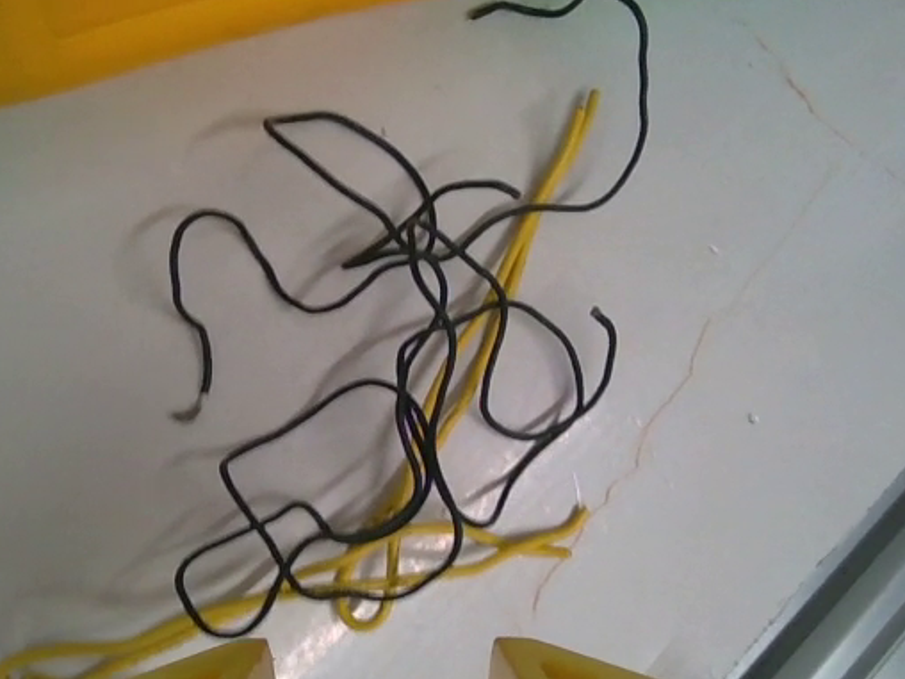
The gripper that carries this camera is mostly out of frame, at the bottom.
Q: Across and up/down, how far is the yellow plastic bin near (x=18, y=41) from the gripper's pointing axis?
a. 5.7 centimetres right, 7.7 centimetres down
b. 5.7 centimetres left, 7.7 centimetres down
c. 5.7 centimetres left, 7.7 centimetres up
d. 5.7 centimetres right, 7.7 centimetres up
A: c
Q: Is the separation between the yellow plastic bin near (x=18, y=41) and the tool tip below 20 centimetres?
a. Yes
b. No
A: a
